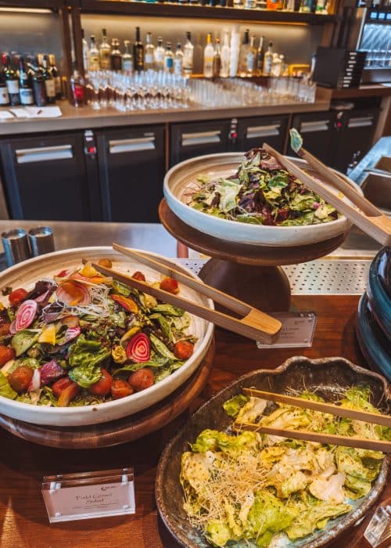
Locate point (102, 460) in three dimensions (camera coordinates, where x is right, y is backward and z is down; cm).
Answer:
(-19, -86, 37)

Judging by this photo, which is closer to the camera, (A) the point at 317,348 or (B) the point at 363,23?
(A) the point at 317,348

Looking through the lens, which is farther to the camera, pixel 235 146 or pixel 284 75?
pixel 284 75

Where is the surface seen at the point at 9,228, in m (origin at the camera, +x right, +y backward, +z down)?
(-0.81, -1.86, -0.20)

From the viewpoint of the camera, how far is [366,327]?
3.57 ft

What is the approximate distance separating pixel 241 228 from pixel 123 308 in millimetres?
303

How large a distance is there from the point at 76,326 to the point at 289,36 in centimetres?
514

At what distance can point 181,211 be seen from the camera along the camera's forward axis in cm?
100

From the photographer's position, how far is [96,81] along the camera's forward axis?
369 cm

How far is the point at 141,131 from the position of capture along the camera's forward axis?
3.45 m

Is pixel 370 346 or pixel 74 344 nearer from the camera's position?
pixel 74 344

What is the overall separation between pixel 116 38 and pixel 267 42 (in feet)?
5.82

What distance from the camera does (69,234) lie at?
181 centimetres

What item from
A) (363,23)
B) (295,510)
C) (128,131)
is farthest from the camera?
(363,23)

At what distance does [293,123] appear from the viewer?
13.6 ft

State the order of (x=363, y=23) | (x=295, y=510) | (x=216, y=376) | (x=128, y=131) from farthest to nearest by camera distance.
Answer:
(x=363, y=23), (x=128, y=131), (x=216, y=376), (x=295, y=510)

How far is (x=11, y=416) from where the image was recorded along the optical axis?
0.71 metres

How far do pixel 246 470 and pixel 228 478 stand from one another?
4 cm

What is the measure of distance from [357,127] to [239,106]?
1709 mm

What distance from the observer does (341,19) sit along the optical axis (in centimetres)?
470

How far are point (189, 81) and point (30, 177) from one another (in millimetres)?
1782

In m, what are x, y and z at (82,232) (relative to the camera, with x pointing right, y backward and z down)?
(-0.48, -1.82, -0.17)

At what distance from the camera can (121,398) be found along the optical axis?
2.46 ft
